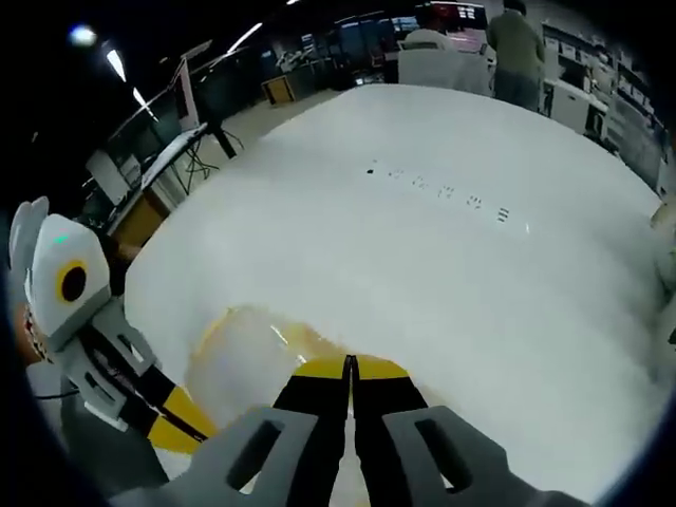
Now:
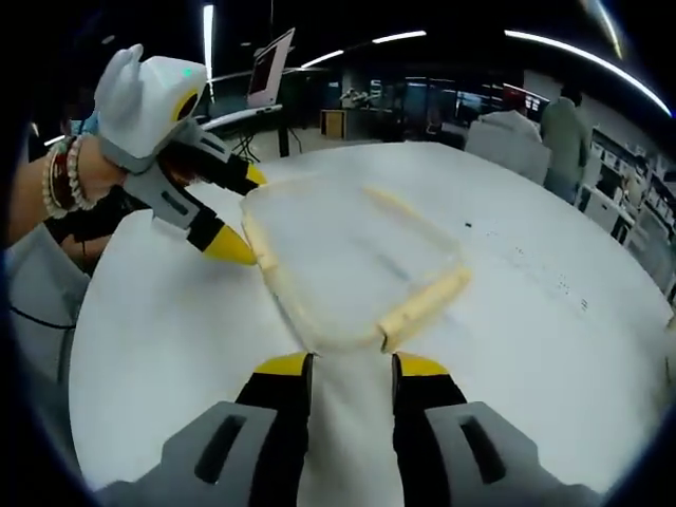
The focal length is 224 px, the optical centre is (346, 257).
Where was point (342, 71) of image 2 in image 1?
[269, 40]
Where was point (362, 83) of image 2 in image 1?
[293, 43]
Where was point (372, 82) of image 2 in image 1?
[303, 39]
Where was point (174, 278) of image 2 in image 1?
[177, 298]
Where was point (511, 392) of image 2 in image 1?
[391, 315]
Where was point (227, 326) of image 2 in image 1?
[213, 314]
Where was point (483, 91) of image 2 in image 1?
[417, 12]
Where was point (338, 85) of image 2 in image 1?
[271, 53]
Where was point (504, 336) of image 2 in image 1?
[387, 269]
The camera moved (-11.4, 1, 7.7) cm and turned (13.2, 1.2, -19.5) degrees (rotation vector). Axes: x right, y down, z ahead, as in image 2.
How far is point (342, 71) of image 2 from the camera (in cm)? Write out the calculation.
Match in image 1: (269, 40)
Lens distortion: too large to triangulate
Estimated depth: about 396.6 cm
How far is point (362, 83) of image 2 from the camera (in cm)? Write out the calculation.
Match in image 1: (293, 43)
Lens distortion: too large to triangulate
Estimated depth: about 409.2 cm
